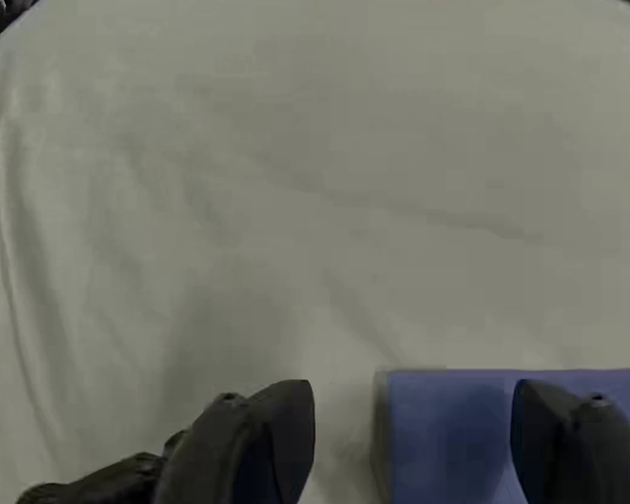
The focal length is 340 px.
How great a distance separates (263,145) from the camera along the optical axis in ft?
0.612

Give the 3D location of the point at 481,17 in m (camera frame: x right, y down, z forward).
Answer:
(0.154, -0.238, 0.264)

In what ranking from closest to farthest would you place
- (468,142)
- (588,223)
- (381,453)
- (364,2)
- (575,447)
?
(575,447)
(381,453)
(588,223)
(468,142)
(364,2)

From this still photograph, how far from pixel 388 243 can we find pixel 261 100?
12.7 cm

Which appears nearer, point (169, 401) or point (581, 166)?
point (169, 401)

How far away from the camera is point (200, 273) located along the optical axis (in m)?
0.155

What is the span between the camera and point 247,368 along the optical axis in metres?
0.134

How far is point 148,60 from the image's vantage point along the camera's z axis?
0.246 metres

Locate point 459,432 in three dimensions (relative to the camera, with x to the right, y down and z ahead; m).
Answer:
(0.050, 0.070, 0.111)

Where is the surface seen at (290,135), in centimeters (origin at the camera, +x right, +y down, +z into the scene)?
(-1.6, -6.5, 18.9)

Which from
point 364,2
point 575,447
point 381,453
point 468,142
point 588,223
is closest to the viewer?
point 575,447

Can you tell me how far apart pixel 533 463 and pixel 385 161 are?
0.153 metres

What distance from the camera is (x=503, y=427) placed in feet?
0.360

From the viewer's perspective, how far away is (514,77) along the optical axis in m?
0.211

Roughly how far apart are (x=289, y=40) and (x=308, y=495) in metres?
0.288

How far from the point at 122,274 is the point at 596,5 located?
0.701 meters

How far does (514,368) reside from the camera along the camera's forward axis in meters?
0.120

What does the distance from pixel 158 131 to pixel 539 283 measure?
232mm

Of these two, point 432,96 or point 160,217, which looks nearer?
point 160,217

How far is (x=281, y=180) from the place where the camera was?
0.174 meters

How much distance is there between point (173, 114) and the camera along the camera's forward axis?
0.680 ft

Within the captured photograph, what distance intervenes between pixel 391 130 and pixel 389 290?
0.097 m

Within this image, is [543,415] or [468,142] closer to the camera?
[543,415]
